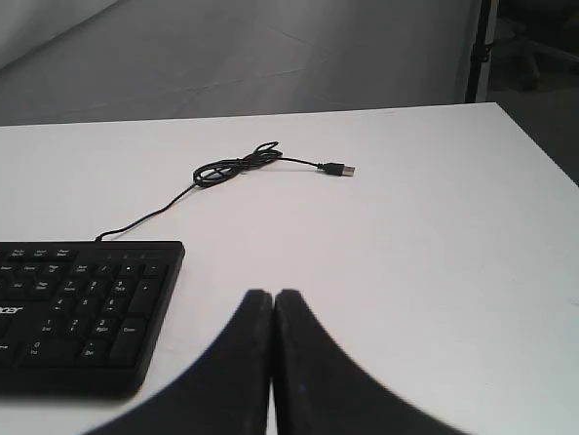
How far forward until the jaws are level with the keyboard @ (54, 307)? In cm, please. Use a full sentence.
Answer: Along the tool axis, the keyboard @ (54, 307) sits beyond the tool tip by 18.3 cm.
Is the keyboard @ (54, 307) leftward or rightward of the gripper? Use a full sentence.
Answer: To grasp the keyboard @ (54, 307), the jaws have to slide left.
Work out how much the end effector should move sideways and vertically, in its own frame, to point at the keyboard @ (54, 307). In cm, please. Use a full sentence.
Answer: It's 14.2 cm left and 9.8 cm down in the gripper's frame.
